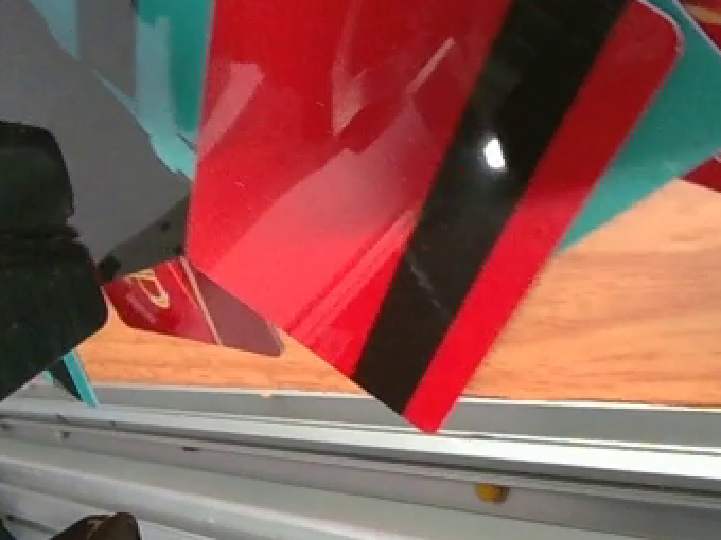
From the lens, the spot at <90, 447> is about 29.1 centimetres away.
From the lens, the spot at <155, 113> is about 13.6 centimetres away.
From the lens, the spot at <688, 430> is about 11.2 centimetres away.
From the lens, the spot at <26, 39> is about 14.6 centimetres away.
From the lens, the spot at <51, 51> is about 14.3 centimetres away.
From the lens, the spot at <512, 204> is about 10.1 centimetres away.
